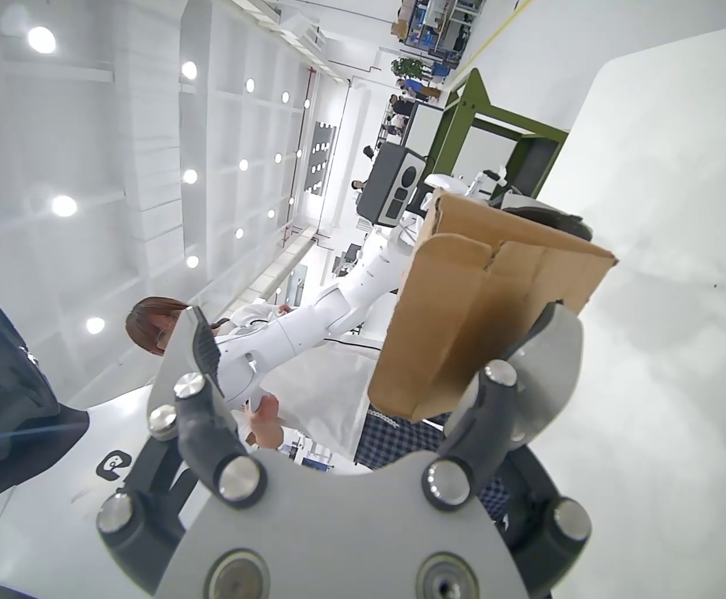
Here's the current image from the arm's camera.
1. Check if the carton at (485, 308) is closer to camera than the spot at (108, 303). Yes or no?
yes
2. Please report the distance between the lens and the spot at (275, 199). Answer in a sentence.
I'd estimate 5.90 m.
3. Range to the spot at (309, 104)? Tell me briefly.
Approximately 5.66 m.
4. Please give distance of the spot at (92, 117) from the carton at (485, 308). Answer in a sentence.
My estimate is 4.40 m.
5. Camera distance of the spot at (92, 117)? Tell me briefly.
Looks like 2.62 m.
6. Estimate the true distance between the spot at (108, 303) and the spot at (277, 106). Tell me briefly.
Roughly 4.39 m.
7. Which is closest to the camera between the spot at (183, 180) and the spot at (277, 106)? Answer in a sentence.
It looks like the spot at (183, 180) is nearer.
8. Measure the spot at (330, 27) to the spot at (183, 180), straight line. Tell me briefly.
Around 3.24 m.
